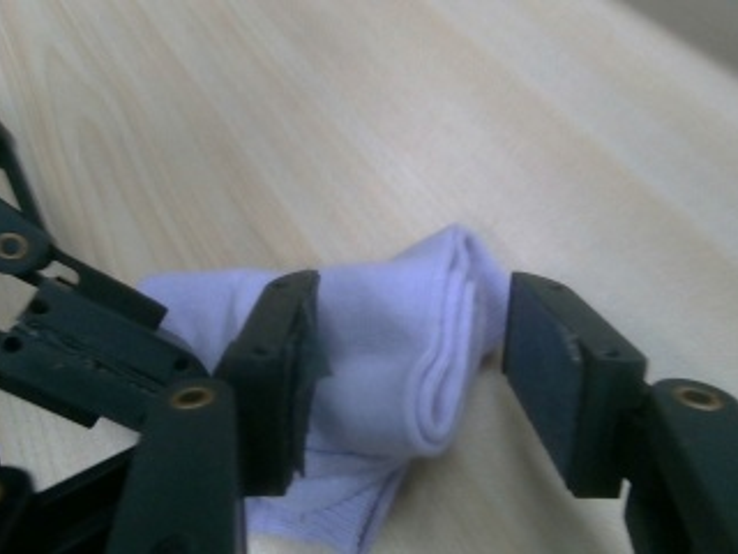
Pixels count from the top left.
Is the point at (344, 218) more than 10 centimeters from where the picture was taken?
yes

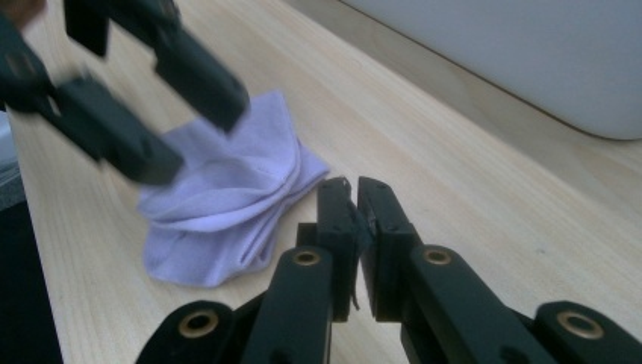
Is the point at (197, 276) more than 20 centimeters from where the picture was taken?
no

